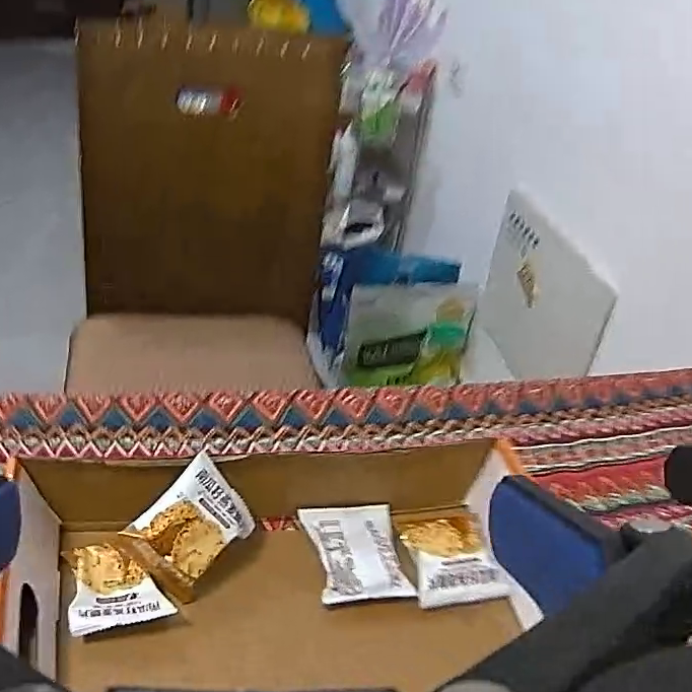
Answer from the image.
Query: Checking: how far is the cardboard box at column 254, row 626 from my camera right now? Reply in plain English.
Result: The image puts the cardboard box at column 254, row 626 at a depth of 43.9 cm.
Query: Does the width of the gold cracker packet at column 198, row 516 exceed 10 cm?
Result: no
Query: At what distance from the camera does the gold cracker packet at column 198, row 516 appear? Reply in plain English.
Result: In this image, the depth of the gold cracker packet at column 198, row 516 is roughly 44.8 cm.
